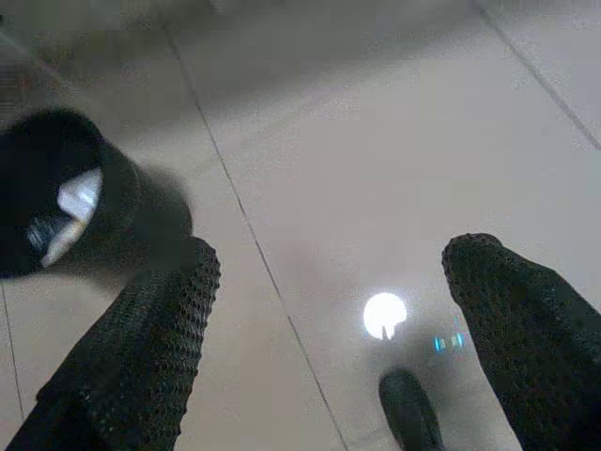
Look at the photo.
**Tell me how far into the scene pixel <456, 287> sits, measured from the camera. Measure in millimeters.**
97 mm

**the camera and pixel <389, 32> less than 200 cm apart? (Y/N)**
Y

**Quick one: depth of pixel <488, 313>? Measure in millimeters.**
82 mm

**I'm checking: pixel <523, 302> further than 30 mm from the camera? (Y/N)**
Y

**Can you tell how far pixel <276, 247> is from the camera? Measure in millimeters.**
716 mm

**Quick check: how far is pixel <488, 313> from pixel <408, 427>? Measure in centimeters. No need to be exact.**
53 cm

